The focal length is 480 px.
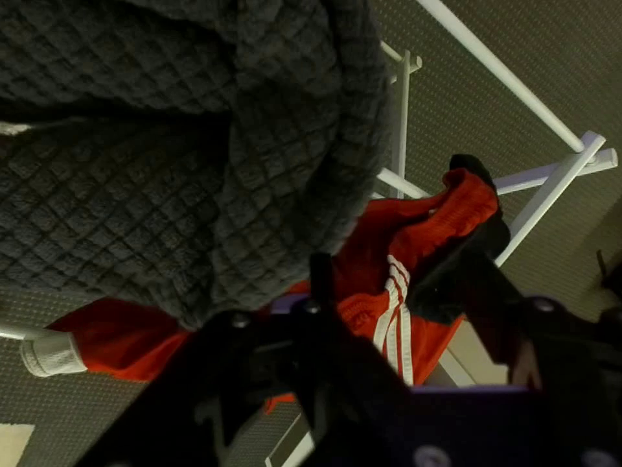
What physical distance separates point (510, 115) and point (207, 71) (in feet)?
5.61

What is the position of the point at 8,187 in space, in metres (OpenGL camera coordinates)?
(-0.158, 0.024, -0.250)

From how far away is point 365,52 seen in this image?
24.4 cm

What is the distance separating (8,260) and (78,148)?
0.237 ft

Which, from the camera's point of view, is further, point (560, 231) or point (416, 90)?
point (560, 231)

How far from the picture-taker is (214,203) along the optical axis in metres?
0.27

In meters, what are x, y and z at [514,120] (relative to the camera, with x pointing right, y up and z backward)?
(0.750, 0.414, -1.746)

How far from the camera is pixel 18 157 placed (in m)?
0.25

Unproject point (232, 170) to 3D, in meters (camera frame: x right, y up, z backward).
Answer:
(-0.042, 0.034, -0.254)

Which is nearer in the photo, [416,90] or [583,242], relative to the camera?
[416,90]

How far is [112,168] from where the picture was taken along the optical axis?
259 millimetres

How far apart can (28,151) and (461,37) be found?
284 millimetres

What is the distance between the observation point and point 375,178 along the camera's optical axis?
0.27 meters

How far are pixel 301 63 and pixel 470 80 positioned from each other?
1514 millimetres

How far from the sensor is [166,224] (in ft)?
0.88

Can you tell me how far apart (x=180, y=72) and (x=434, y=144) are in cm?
152.5

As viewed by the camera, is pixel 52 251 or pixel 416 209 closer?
pixel 52 251

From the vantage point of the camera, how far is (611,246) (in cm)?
245.0

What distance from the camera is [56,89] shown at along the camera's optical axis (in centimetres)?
25.1

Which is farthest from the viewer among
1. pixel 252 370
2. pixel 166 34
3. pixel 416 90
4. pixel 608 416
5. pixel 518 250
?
pixel 518 250

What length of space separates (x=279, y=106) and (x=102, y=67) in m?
0.09

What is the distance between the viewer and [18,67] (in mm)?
241

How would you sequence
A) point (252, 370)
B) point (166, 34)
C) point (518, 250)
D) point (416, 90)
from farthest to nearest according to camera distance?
point (518, 250), point (416, 90), point (166, 34), point (252, 370)
